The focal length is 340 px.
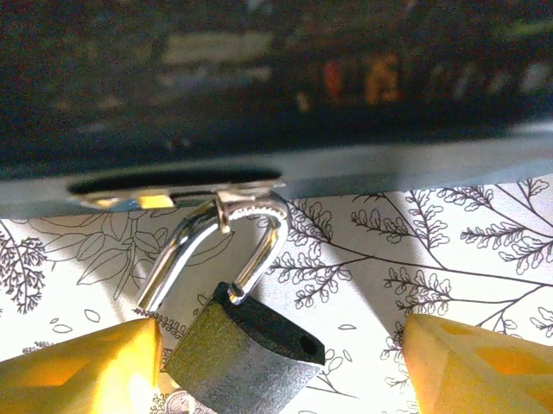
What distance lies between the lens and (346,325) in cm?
9.6

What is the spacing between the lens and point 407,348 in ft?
0.305

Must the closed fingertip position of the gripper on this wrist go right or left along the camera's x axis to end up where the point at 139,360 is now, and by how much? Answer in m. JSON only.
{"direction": "left", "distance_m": 0.035}

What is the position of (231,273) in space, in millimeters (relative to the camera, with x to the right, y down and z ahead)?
(-14, 20, 99)

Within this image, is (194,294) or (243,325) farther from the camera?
(194,294)

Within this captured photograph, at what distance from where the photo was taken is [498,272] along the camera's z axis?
9.4cm

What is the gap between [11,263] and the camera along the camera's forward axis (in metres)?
0.104

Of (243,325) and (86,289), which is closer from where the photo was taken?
(243,325)

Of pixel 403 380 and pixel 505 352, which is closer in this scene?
pixel 505 352

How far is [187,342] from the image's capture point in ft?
0.272

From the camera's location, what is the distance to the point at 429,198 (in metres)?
0.097

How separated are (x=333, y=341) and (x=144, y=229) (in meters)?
0.065

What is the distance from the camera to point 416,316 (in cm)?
8.9

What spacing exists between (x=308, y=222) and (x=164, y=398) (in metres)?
0.067

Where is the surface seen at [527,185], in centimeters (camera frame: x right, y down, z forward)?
(7.1, -0.6, 9.5)

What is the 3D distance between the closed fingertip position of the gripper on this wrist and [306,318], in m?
0.008

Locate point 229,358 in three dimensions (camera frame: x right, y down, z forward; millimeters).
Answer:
(-11, 35, 78)

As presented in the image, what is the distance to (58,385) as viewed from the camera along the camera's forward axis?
6.1 cm

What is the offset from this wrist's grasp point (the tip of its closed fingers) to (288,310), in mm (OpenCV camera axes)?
(1, -6, 4)

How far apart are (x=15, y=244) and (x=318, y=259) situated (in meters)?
0.094

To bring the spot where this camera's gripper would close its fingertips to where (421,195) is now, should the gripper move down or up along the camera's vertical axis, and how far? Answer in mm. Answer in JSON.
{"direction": "up", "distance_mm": 39}

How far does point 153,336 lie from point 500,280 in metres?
0.097

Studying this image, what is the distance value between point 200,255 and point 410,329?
2.45 inches

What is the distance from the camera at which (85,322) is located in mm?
101

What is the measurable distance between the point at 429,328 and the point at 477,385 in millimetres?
20
